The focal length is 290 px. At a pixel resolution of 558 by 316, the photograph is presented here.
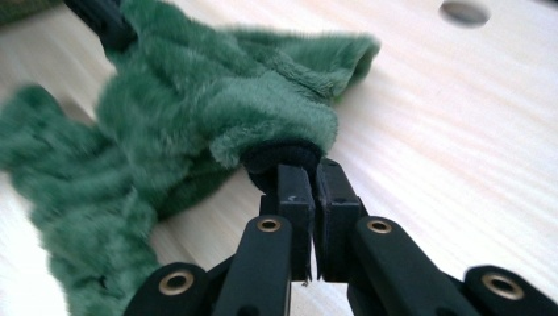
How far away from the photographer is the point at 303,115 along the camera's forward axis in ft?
0.392

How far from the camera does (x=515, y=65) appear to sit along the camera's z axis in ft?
0.850

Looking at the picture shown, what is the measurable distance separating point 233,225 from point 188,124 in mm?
76

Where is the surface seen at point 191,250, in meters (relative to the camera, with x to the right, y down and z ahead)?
(-0.052, 0.056, 0.171)

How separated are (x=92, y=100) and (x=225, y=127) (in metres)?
0.176

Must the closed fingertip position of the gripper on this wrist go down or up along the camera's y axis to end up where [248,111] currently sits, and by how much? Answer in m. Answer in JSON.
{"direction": "up", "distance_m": 0.025}

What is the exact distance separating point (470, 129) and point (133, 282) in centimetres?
24.6

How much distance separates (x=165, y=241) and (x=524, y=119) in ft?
0.925

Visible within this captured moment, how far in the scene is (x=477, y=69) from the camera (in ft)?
0.840

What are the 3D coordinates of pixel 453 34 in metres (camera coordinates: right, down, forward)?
(0.173, -0.122, 0.281)

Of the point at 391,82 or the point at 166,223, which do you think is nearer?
the point at 166,223

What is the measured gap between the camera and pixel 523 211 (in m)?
0.187

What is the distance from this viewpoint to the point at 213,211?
18.4 cm

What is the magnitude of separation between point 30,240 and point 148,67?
12.8cm

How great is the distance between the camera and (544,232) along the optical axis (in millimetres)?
179

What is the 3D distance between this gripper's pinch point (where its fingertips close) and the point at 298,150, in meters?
0.010

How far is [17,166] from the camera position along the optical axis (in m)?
0.177

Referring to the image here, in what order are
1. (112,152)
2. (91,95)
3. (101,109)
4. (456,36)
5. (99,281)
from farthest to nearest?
(456,36)
(91,95)
(112,152)
(101,109)
(99,281)

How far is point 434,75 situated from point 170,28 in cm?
21.9

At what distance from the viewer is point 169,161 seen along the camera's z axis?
159 mm

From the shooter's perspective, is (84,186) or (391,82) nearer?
(84,186)

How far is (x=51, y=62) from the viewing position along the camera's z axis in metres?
0.254

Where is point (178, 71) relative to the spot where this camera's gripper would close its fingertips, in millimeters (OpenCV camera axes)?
(-58, -49, 28)

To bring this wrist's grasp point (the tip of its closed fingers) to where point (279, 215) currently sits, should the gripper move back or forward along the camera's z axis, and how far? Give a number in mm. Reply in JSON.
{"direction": "back", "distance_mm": 37}

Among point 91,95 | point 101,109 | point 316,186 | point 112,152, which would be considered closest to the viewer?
point 316,186

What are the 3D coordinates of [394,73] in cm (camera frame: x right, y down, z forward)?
(10.2, -7.5, 25.1)

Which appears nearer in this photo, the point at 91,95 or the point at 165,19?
the point at 165,19
